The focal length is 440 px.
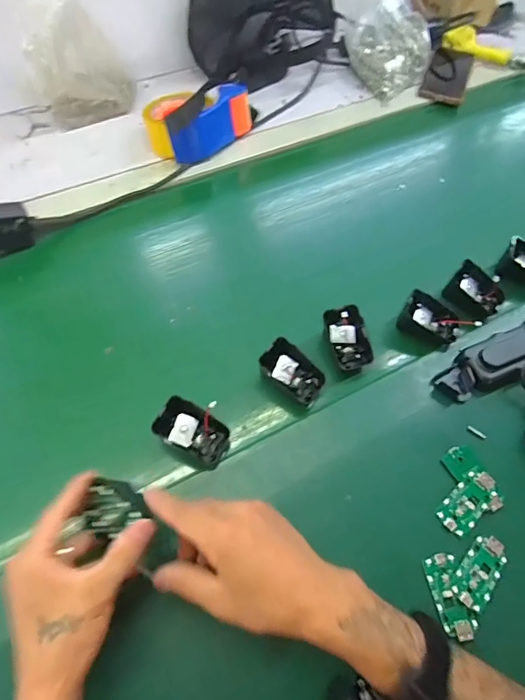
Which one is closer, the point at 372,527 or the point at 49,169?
the point at 372,527

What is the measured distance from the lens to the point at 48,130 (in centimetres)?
71.2

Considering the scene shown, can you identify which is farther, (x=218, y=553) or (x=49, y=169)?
(x=49, y=169)

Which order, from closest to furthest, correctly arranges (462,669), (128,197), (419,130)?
(462,669) → (128,197) → (419,130)

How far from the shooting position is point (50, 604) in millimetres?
299

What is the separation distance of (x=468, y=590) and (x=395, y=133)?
658 mm

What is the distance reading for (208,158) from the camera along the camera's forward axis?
0.661 meters

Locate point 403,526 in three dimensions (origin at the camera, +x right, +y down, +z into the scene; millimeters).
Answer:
(132, 164, 404)

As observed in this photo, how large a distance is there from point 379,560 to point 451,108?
2.454 feet

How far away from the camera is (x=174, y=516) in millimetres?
328

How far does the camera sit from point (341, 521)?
0.407 metres

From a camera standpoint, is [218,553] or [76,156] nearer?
[218,553]

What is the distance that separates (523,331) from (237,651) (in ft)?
1.411

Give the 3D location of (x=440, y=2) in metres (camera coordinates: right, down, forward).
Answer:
(0.350, -0.682, 0.839)

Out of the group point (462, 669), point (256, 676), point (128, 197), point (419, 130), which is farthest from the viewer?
point (419, 130)

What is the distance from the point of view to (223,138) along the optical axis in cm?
66.6

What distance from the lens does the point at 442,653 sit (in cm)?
29.8

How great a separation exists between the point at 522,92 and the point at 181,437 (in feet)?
3.084

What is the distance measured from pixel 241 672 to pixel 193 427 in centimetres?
21.5

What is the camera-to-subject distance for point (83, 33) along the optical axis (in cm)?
66.6

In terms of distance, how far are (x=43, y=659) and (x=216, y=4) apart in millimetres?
856

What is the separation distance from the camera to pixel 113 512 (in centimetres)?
35.5

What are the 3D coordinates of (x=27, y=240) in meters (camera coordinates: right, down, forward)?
(-0.296, -0.138, 0.559)
